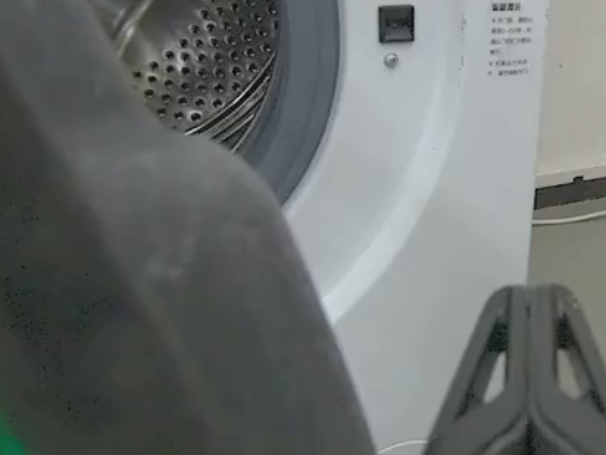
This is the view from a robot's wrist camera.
[request] What's the depth of the point at (405,106) in this frame?
[reply] Approximately 468 mm.
[request] distance from camera to the point at (396,8)?
[reply] Approximately 438 mm.
[request] Say how much deeper the point at (561,196) sits than the point at (469,224).
[reply] Approximately 670 mm.
[request] What's the distance to the point at (391,304) from the camera position?
[reply] Approximately 518 mm.
[request] Distance of the point at (391,304) relative to the point at (396,8)?
[reply] Approximately 202 mm.
